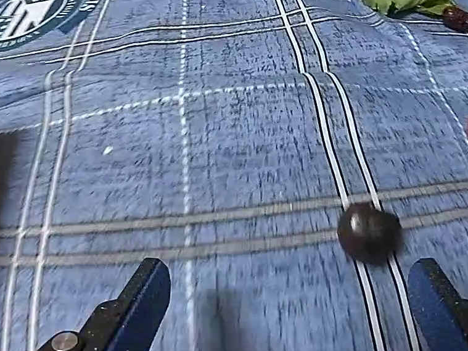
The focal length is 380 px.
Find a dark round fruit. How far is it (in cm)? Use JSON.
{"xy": [369, 234], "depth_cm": 14.5}
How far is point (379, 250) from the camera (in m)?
0.147
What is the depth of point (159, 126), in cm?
18.6
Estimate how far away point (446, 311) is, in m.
0.085
